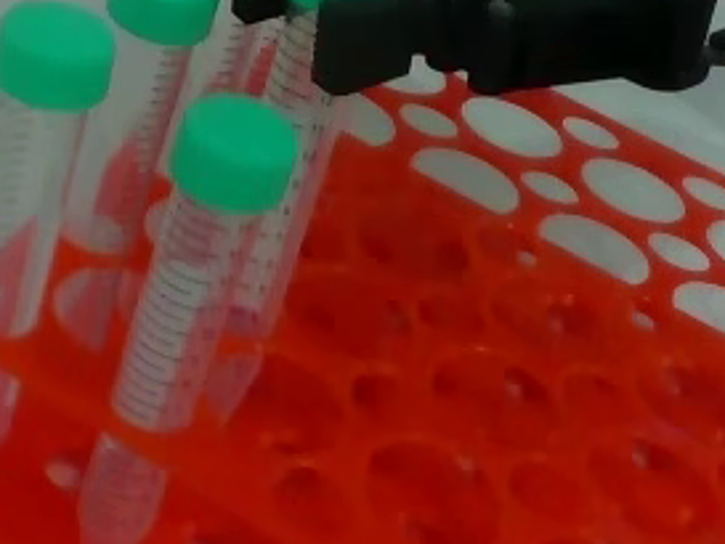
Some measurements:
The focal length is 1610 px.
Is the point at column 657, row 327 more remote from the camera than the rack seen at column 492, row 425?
Yes.
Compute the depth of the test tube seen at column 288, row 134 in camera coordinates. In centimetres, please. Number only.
27.4
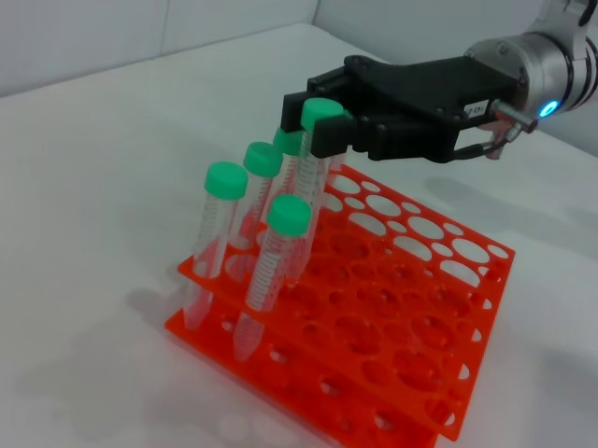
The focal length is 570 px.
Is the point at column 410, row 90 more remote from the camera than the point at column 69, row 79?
No.
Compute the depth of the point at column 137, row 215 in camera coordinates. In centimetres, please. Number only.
41.9
